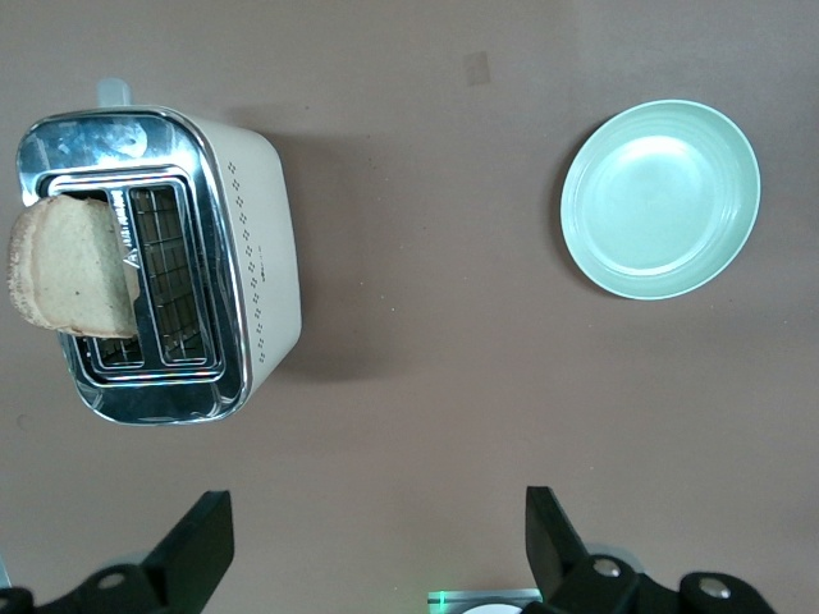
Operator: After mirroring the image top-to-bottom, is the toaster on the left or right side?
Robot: Left
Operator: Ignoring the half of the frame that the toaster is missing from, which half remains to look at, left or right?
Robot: Left
